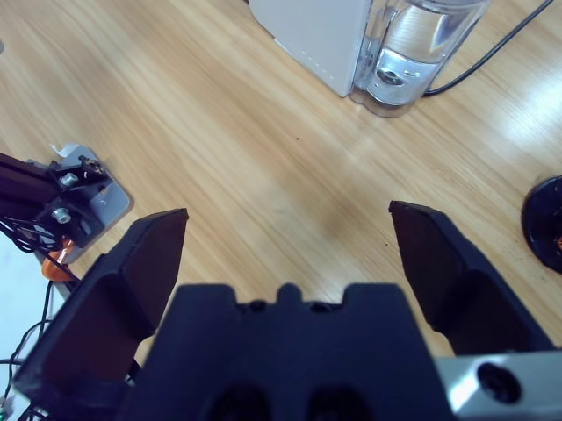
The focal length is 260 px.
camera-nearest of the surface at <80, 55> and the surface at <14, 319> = the surface at <14, 319>
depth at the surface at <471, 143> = 299 millimetres
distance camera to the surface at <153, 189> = 318 millimetres
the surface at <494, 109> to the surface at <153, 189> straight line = 419 millimetres
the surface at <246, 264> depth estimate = 295 millimetres
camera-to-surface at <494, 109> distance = 303 millimetres
